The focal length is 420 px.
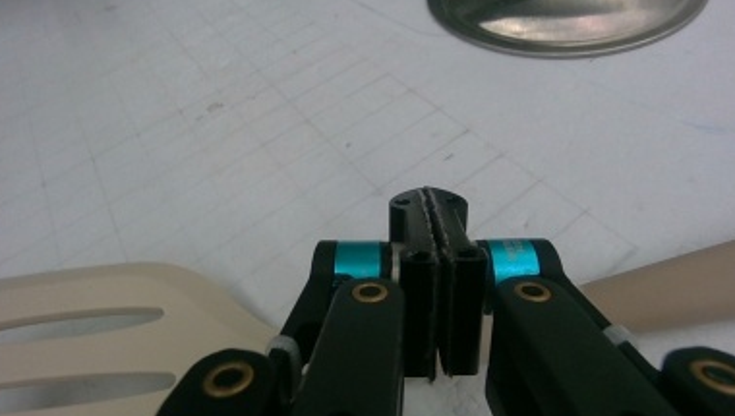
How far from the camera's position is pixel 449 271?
7.3 cm

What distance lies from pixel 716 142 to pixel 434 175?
104 millimetres

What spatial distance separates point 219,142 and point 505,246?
163 millimetres

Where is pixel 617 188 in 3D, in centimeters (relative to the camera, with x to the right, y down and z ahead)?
(8.9, -0.7, 14.5)

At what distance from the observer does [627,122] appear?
163 millimetres

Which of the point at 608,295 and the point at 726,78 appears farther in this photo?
the point at 726,78

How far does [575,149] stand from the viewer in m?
0.160

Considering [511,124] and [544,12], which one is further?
[544,12]

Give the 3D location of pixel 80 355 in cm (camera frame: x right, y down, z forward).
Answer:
(-6.9, 3.6, 10.3)

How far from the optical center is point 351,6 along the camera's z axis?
26.2cm

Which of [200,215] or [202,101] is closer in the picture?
[200,215]

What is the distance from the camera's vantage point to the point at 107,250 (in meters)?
0.173

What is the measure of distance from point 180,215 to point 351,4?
0.561 feet

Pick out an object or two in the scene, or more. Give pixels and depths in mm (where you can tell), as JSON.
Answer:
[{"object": "handle", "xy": [693, 277], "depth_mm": 101}, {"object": "blade", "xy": [76, 331]}]

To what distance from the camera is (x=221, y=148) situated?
199 millimetres

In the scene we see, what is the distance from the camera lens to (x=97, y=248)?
17.4 centimetres

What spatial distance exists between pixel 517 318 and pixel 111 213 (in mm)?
184

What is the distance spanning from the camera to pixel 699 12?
196 millimetres
